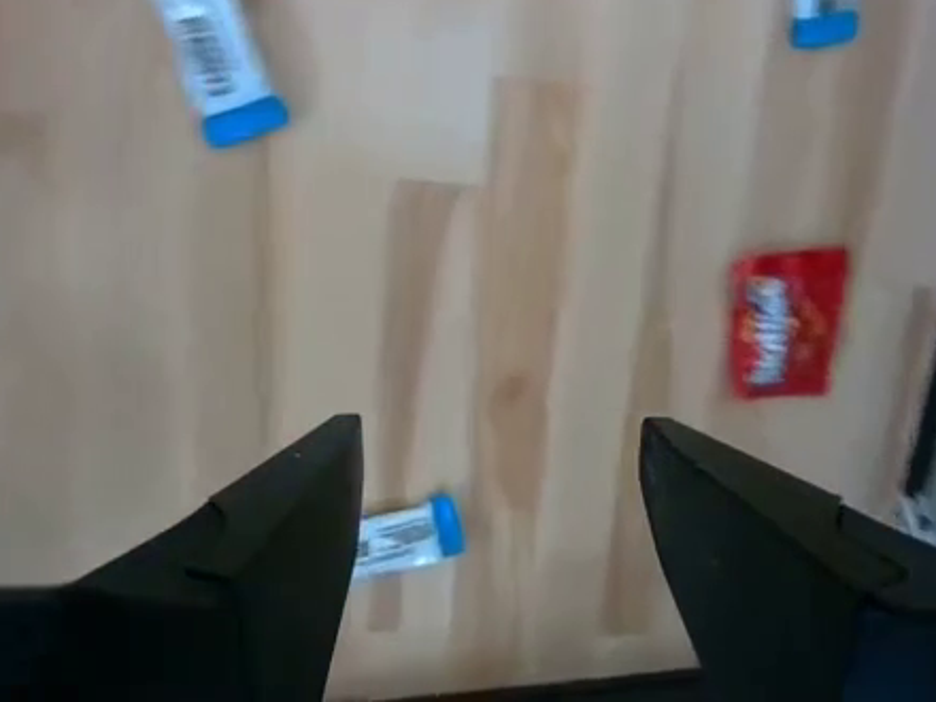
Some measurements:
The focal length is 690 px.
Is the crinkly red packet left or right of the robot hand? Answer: right
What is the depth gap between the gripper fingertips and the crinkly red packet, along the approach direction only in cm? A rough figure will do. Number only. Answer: 25
